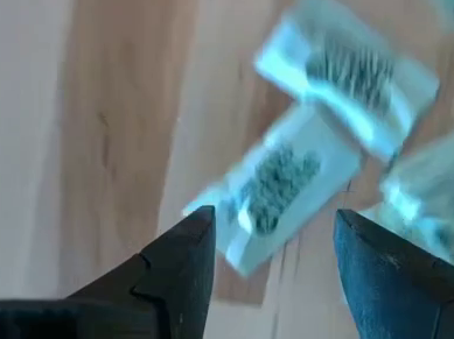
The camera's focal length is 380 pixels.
A gripper closing on the white packet seen at (328, 59) needs an opening of about 0.033 m.
Along its longest axis, the white packet seen at (328, 59) measures 0.062 m.
